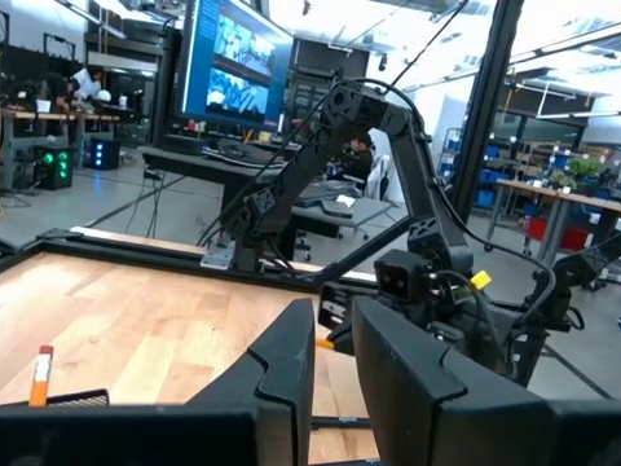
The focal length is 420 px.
1. Give me the side offset to the orange pencil at <38, 395>, measured from the fingertips. Use centimeters. Just the number. Count left as positive.
14.6
2. Which vertical way does the arm shift, in its camera's picture, to aim straight at the orange pencil at <38, 395>?
down
3. How much approach distance remains between the fingertips and the orange pencil at <38, 395>? Use centimeters. Just the number.
8.4
